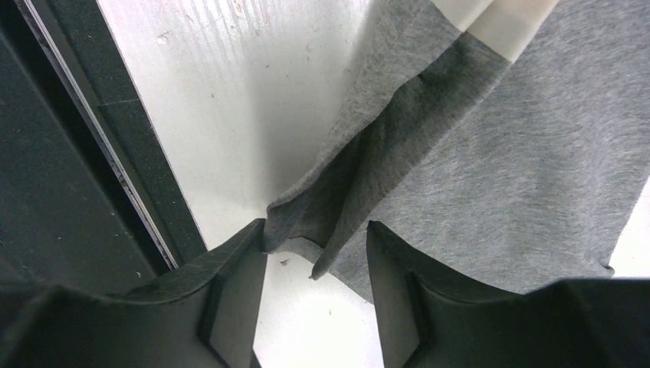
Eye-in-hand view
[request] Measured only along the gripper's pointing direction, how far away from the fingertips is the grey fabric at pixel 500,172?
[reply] roughly 13 millimeters
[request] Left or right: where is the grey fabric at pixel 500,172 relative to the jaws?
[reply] right
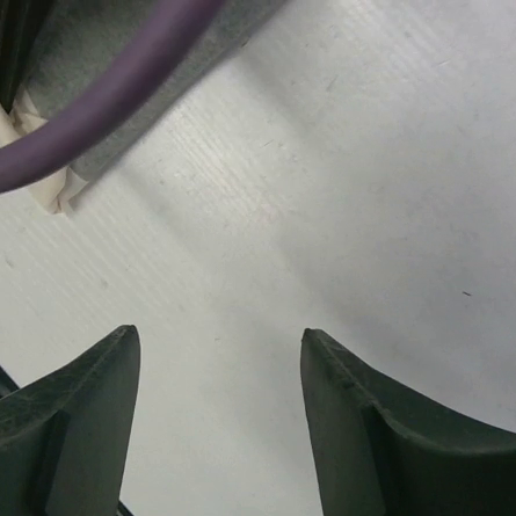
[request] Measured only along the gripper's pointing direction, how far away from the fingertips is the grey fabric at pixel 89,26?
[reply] roughly 142 millimeters
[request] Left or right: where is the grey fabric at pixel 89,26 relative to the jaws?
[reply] left
